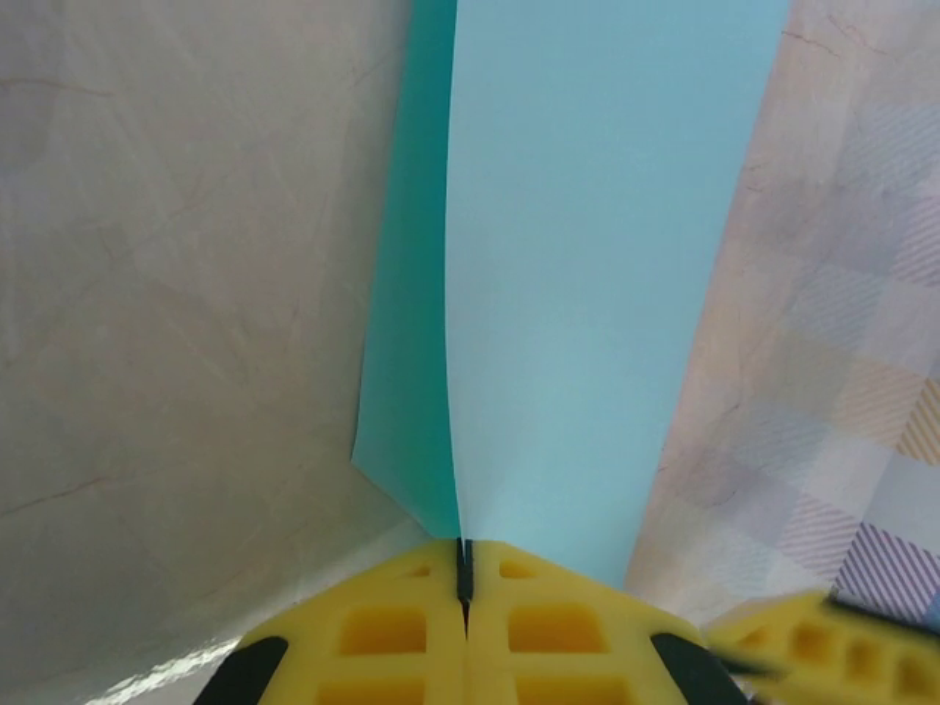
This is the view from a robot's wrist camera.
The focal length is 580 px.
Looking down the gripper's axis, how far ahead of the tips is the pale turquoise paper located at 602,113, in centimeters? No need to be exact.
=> It's 4 cm.
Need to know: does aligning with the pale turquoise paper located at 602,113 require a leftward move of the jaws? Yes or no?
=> No
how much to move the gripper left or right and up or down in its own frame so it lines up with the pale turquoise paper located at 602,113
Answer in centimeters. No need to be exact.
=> Go 2 cm right and 7 cm up.
